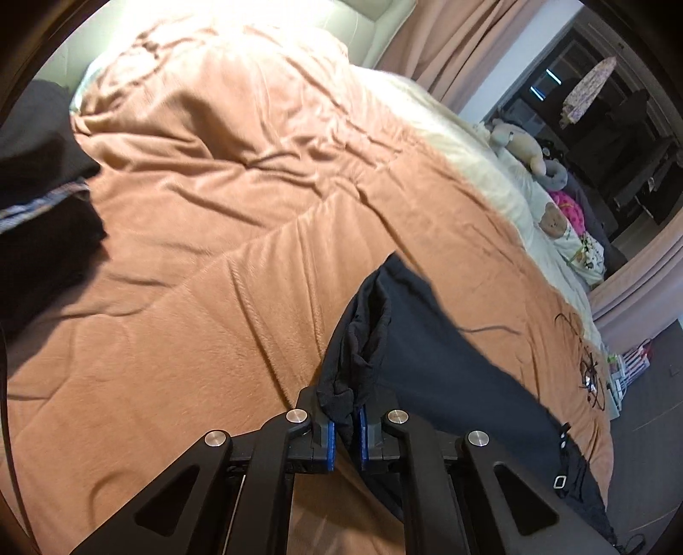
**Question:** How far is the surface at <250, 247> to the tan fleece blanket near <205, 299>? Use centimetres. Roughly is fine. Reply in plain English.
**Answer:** My estimate is 7 centimeters.

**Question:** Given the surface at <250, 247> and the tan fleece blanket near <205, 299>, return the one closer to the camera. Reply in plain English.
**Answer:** I'd say the tan fleece blanket near <205, 299>.

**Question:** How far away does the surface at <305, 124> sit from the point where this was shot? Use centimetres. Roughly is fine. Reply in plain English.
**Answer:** Close to 34 centimeters.

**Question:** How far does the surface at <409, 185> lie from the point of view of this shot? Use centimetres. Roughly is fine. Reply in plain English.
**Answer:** That's 43 centimeters.

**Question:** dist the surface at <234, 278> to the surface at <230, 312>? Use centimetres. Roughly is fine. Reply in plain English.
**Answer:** The distance is about 3 centimeters.

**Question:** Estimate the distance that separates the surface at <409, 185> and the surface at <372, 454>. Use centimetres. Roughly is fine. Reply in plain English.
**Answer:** approx 45 centimeters

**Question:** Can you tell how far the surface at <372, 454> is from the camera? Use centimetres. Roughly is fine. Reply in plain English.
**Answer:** About 7 centimeters from the camera.

